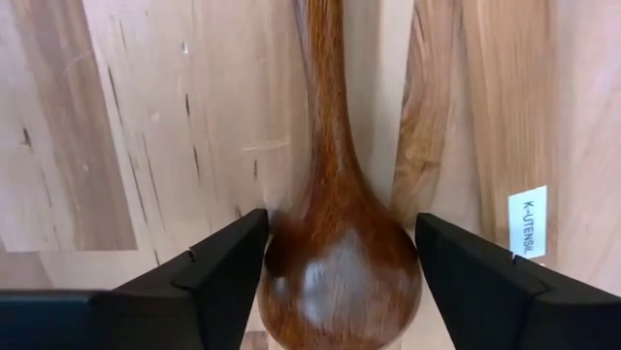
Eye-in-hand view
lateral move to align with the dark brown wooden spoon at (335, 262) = 0.004 meters to the left
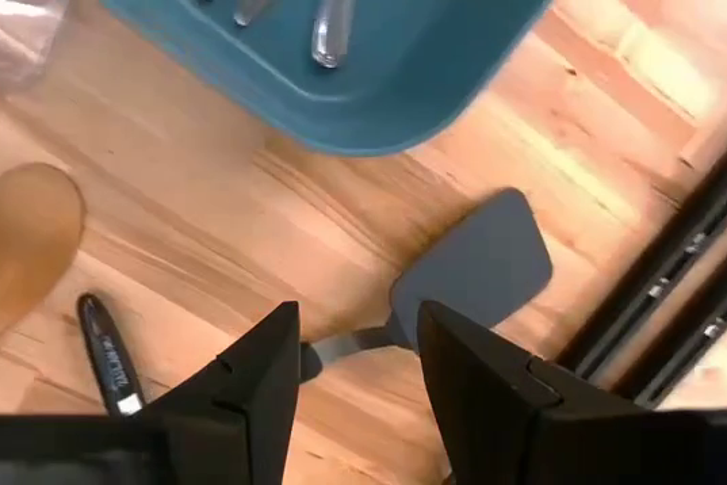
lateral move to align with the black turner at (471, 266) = 0.079 meters to the right
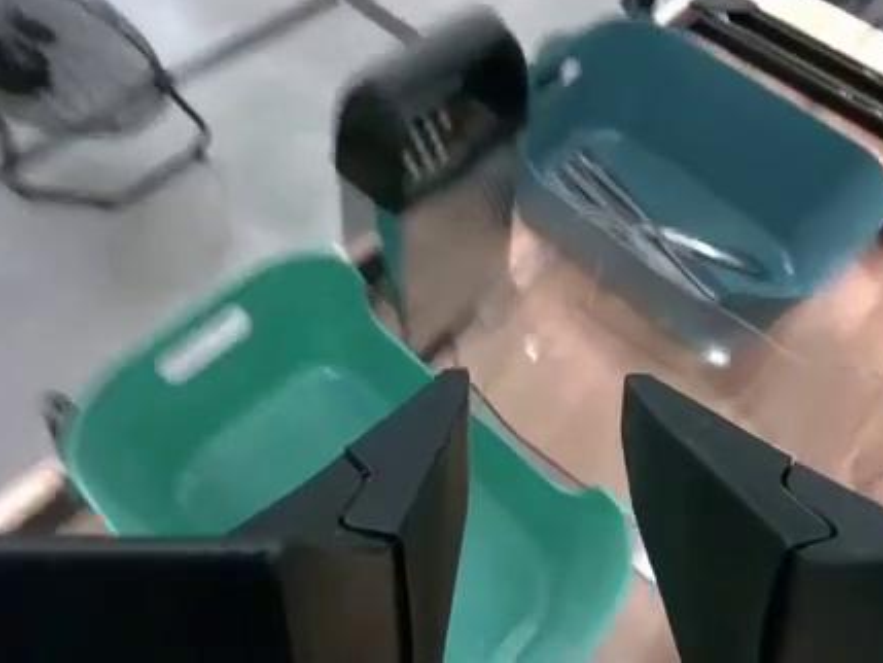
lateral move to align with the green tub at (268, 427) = 0.164 meters to the left
